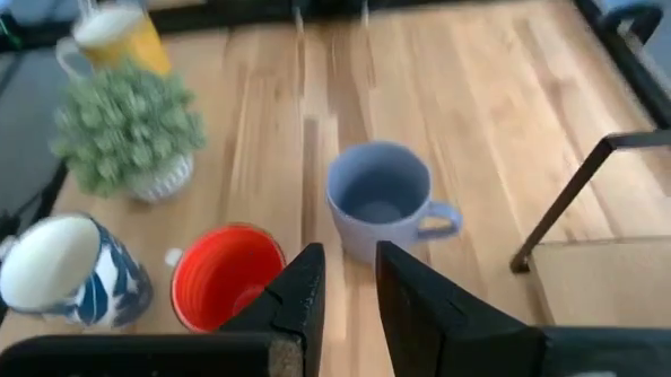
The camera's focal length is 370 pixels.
If the photo were mistakenly rotated 180 degrees and then flipped left-to-right, which side of centre would the handle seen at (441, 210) be on, left or right?
Answer:
Right.
Using the usual image convention with the origin at the top-left corner, which has a smaller row index: the blue-grey mug seen at (381, 203) or the round red mug seen at (231, 265)?
Answer:
The blue-grey mug.
If I'm looking into the lens and want the blue-grey mug seen at (381, 203) moved next to the round red mug seen at (231, 265), do I move it to my left or right?
Answer:
Right.
In a horizontally flipped copy of this image, which side of the handle would the round red mug seen at (231, 265) be on, right or left?
Answer:
Right.
